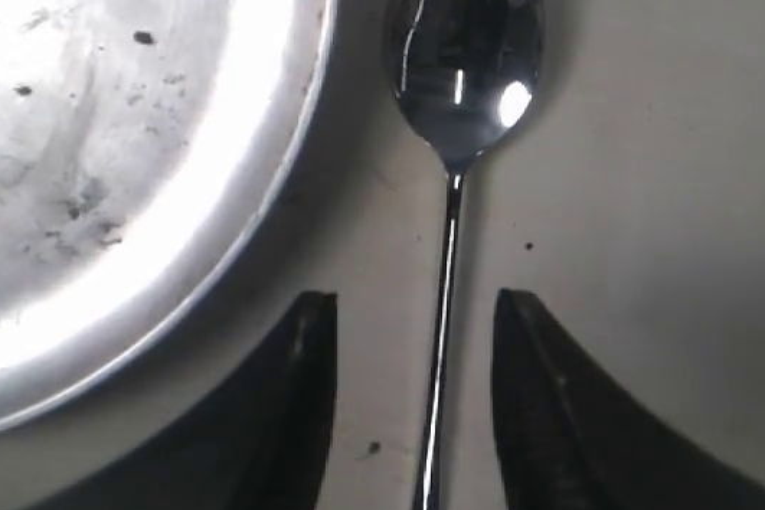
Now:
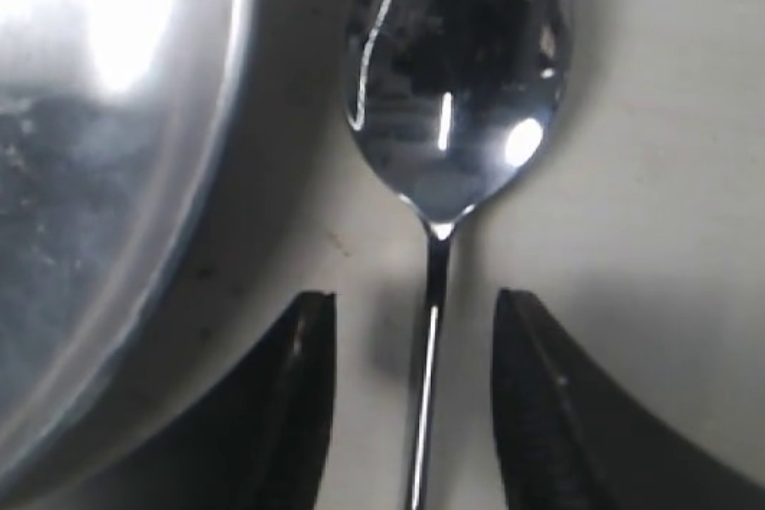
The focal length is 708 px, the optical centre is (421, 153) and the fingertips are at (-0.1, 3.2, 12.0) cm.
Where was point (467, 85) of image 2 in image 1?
[474, 66]
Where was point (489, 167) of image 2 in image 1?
[490, 122]
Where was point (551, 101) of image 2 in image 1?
[531, 77]
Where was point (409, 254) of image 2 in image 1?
[435, 188]
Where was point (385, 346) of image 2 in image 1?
[417, 255]
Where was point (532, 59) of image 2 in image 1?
[516, 48]
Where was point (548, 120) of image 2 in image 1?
[530, 89]
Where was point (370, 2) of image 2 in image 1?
[409, 11]
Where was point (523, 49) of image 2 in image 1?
[510, 41]
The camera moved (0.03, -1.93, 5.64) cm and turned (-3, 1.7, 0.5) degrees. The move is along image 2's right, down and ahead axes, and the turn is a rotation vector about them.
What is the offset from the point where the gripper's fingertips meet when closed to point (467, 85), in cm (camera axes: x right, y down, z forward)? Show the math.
Same point in image 1: (474, 66)
Lens distortion: small
With the camera's turn undone = (474, 66) rotated by (3, -1.7, -0.5) degrees = (452, 28)
Shift in y = 28 - 85 = -57 px
Pixels from centre = 28 - 153 = -125 px
Depth = (focal length * move down - pixels from centre * move ahead) / shift = (708 * (-1.93) - (-125) * 5.64) / (-57) = (-1366.44 - (-705)) / (-57) = -661.44 / (-57) = 11.6 cm
Right of the camera = (x - centre x) * depth / focal length = (467 - 421) * 11.6 / 708 = 0.8 cm
Down from the camera = (y - centre y) * depth / focal length = (85 - 153) * 11.6 / 708 = -1.1 cm
Offset = (right, down, depth) - fingertips = (0.8, -1.1, 11.6) - (-0.1, 3.2, 12.0) = (0.9, -4.3, -0.4) cm
Is that point where the fingertips would close? no
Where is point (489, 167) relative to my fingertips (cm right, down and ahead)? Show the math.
Same point in image 1: (490, 122)
Lens distortion: small
With the camera's turn undone = (490, 122) rotated by (3, -1.7, -0.5) degrees = (469, 84)
Shift in y = 84 - 167 = -83 px
Pixels from centre = 84 - 153 = -69 px
Depth = (focal length * move down - pixels from centre * move ahead) / shift = (708 * (-1.93) - (-69) * 5.64) / (-83) = (-1366.44 - (-389.16)) / (-83) = -977.28 / (-83) = 11.8 cm
Right of the camera = (x - centre x) * depth / focal length = (489 - 421) * 11.8 / 708 = 1.1 cm
Down from the camera = (y - centre y) * depth / focal length = (167 - 153) * 11.8 / 708 = 0.2 cm
Offset = (right, down, depth) - fingertips = (1.1, 0.2, 11.8) - (-0.1, 3.2, 12.0) = (1.2, -3.0, -0.2) cm
Is that point where the fingertips would close? no
